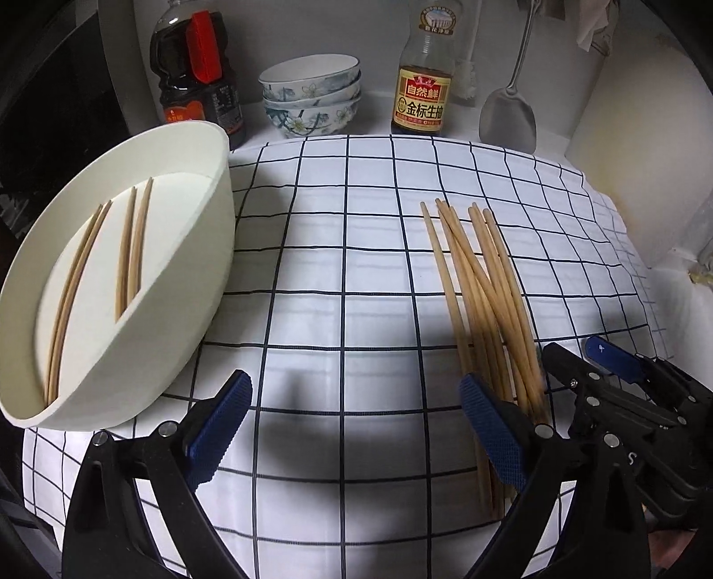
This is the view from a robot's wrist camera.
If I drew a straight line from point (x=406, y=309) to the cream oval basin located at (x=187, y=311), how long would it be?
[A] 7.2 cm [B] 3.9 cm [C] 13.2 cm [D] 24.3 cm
C
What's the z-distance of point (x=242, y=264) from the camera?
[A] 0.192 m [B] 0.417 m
A
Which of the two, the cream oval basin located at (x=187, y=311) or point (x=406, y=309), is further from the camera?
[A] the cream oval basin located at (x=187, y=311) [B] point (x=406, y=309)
B
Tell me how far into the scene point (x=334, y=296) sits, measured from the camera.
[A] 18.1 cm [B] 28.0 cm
A
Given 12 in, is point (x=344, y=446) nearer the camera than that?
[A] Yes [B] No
A
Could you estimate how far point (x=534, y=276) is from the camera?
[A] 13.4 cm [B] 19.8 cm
B
